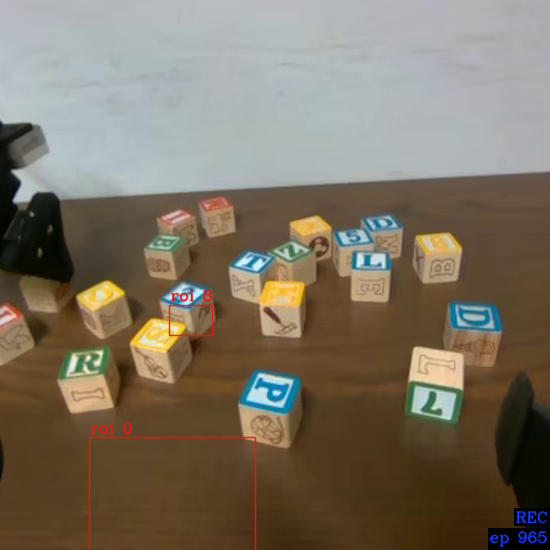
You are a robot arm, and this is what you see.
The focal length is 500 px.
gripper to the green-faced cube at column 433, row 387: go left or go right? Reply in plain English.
The answer is right.
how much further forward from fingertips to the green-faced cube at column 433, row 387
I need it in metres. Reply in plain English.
0.160 m from the fingertips.
